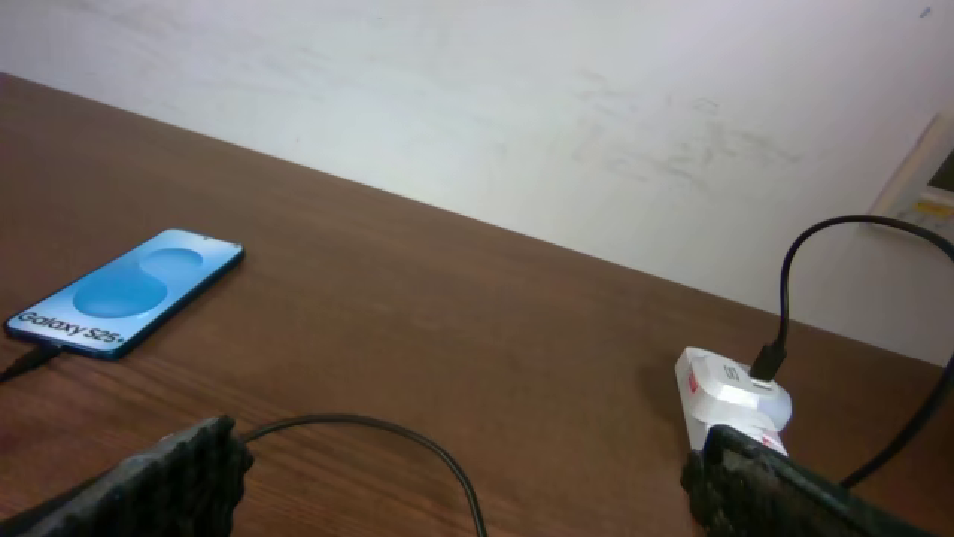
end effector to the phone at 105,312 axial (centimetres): 21
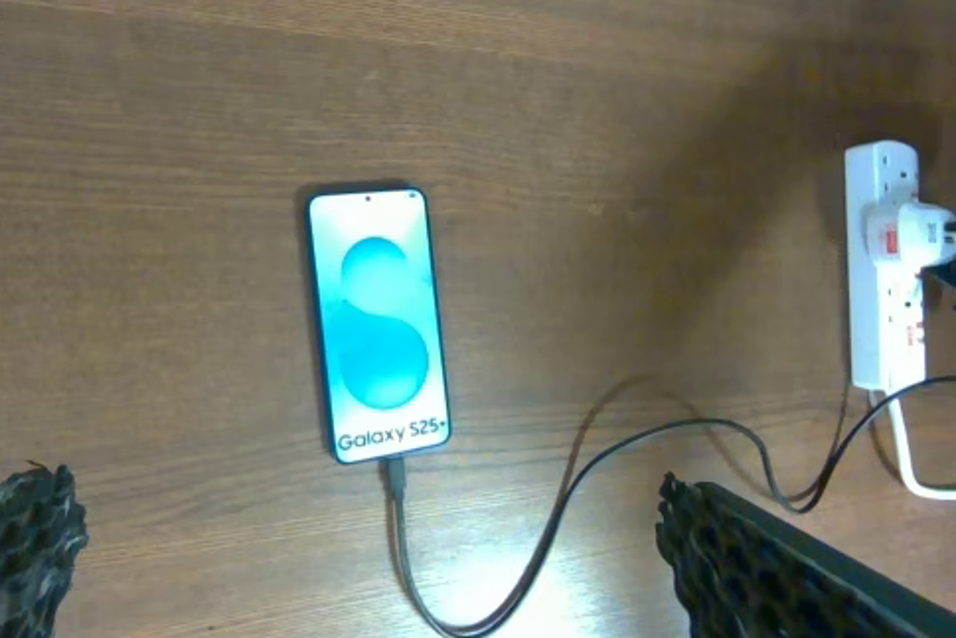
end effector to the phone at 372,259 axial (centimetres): 28
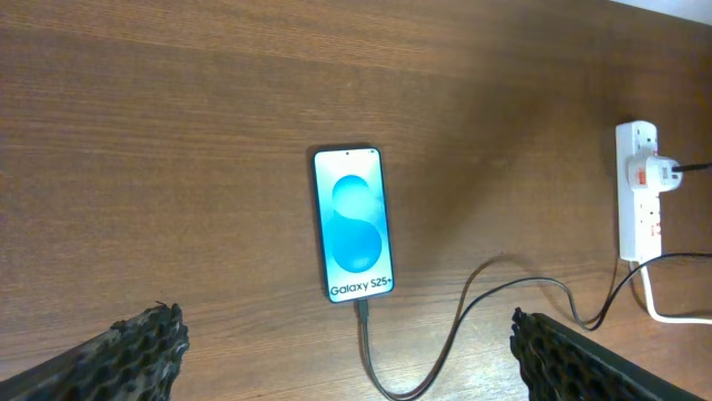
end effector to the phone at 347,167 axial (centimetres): 29
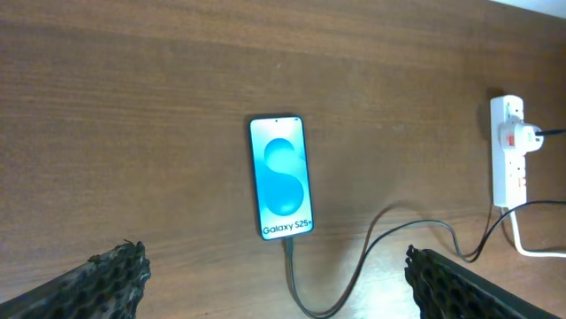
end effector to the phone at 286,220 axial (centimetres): 24
